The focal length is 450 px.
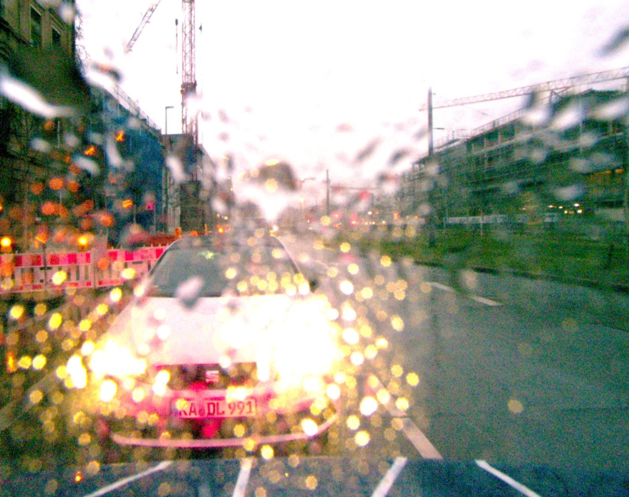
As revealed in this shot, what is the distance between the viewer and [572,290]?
10611 millimetres

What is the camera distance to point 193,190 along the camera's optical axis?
34685mm

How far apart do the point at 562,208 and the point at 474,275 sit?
230ft

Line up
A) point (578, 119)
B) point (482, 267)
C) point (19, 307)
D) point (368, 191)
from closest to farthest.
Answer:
1. point (19, 307)
2. point (482, 267)
3. point (368, 191)
4. point (578, 119)

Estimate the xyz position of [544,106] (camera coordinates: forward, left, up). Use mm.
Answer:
(77009, -35380, 22579)

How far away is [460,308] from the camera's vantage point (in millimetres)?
8842

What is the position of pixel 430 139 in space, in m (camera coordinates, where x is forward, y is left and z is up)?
(28.49, -6.68, 6.67)

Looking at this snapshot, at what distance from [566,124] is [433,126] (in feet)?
169

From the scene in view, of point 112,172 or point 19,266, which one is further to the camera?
point 112,172

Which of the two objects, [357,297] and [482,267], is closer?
[357,297]

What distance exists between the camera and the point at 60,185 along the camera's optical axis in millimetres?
20898

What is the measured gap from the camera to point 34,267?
380 inches

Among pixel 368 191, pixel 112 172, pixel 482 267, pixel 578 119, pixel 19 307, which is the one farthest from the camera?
pixel 578 119

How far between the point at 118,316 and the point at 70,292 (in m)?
1.28

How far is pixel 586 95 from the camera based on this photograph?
6928cm

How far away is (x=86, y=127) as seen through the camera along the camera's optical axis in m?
23.9

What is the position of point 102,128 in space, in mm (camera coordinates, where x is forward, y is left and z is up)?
(26622, 13493, 7578)

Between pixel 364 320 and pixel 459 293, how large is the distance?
3.59 m

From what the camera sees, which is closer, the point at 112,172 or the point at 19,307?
the point at 19,307

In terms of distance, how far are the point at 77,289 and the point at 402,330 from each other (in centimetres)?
760

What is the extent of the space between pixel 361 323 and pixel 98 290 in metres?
6.48

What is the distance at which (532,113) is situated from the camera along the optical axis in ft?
263

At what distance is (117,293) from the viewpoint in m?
10.7
